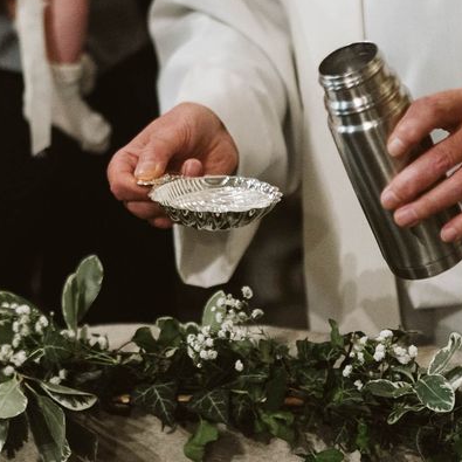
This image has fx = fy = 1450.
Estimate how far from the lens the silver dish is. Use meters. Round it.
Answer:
1.4 metres
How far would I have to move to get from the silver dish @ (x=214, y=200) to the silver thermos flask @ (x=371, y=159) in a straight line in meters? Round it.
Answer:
0.2 metres
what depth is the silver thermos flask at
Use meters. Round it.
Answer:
1.3 metres
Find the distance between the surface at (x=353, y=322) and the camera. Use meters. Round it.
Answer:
1.7 metres
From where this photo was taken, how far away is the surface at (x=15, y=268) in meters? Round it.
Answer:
2.0 metres
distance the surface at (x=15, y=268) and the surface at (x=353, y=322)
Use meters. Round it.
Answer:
0.5 metres
